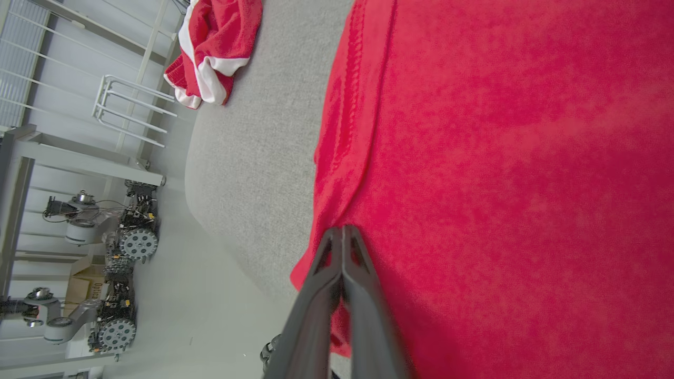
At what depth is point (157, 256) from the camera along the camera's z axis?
1767 millimetres

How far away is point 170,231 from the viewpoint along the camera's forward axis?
1.67 metres

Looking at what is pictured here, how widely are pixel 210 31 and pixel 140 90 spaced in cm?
249.1

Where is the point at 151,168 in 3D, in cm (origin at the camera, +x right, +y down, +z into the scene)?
(-164.5, -37.5, 228.6)

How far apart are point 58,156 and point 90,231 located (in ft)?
1.68

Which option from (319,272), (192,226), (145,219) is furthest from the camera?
(145,219)

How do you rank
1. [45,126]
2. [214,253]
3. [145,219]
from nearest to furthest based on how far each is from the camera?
[214,253], [145,219], [45,126]

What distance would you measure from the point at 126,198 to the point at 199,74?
97.22 inches

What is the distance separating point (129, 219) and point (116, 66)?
149.8 centimetres

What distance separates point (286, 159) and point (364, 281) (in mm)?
135

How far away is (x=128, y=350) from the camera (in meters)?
1.83

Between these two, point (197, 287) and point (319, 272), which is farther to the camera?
point (197, 287)

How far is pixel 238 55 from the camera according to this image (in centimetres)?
24.8

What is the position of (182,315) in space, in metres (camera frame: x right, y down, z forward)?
(-0.795, 0.538, 1.328)

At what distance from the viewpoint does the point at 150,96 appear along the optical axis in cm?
218.6

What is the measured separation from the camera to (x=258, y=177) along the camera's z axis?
217 millimetres

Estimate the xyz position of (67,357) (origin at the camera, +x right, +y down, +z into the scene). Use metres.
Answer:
(-1.939, 1.061, 1.766)

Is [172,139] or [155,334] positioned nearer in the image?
[155,334]

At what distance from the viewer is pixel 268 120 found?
21.7cm

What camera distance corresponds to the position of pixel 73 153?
1.60 m

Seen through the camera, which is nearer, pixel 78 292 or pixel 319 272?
pixel 319 272

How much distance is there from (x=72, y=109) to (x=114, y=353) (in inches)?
78.34

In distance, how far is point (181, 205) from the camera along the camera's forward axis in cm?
162.4
